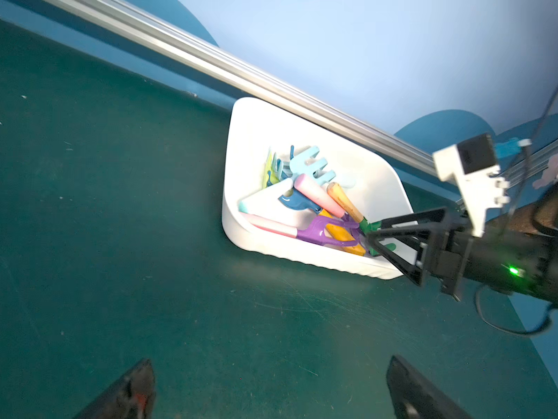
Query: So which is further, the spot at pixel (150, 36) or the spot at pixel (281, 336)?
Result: the spot at pixel (150, 36)
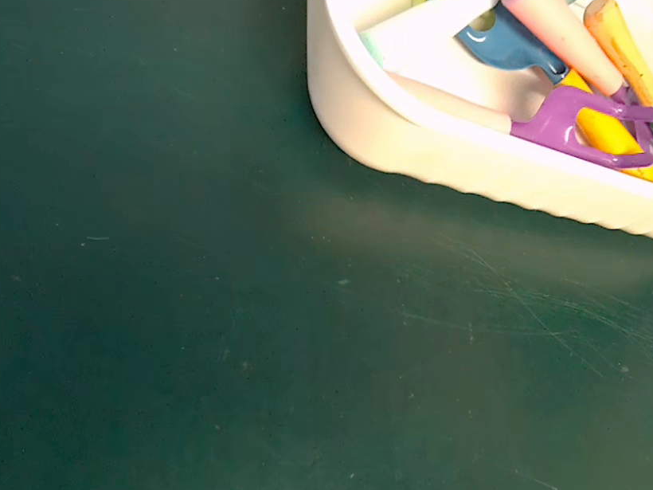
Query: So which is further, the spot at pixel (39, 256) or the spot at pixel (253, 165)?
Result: the spot at pixel (253, 165)
